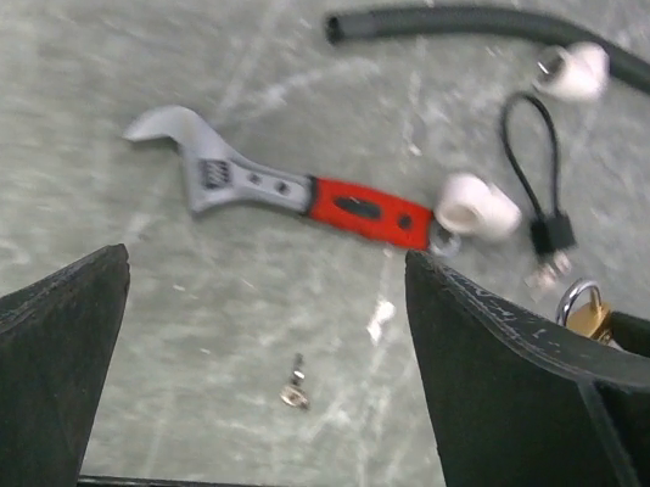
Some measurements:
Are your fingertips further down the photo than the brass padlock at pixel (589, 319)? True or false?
False.
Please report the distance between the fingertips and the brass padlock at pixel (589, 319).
It measures 18.0 cm.
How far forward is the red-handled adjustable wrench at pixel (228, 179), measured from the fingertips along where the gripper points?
About 14.6 cm along the axis.
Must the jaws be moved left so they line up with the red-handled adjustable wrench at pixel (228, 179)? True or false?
True
